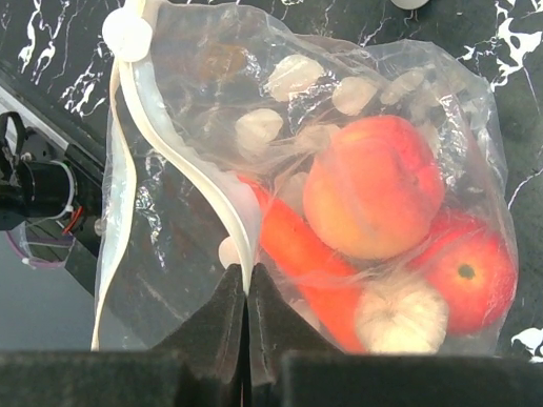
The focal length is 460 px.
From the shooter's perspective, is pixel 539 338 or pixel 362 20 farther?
pixel 362 20

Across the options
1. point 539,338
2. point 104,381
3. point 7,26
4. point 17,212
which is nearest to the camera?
point 104,381

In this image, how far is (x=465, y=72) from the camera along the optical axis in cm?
32.5

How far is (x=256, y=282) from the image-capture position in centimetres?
12.4

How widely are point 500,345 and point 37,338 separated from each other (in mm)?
506

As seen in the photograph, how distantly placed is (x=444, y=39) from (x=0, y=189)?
1.269 ft

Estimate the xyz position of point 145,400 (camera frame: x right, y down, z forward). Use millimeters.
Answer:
(-9, 14, 32)

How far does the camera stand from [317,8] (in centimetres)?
37.8

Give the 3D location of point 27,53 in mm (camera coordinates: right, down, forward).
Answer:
(-302, -186, 552)

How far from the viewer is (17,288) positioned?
0.562m

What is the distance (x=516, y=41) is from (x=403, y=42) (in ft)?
0.244

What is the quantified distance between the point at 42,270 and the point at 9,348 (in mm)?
135

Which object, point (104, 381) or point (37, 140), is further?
point (37, 140)

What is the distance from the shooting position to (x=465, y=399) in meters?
0.033

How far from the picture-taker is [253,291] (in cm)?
11.6

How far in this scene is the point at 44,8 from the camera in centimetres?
53.6

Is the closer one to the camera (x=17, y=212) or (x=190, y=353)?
(x=190, y=353)

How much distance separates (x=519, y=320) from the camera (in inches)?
12.22

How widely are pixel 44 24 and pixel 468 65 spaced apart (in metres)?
0.476

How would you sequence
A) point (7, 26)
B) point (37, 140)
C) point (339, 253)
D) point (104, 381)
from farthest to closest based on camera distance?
1. point (7, 26)
2. point (37, 140)
3. point (339, 253)
4. point (104, 381)

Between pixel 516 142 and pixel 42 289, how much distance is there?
518 mm

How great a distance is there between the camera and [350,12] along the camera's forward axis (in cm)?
36.5

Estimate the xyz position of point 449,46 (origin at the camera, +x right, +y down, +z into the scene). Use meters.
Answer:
(0.127, -0.112, 0.332)
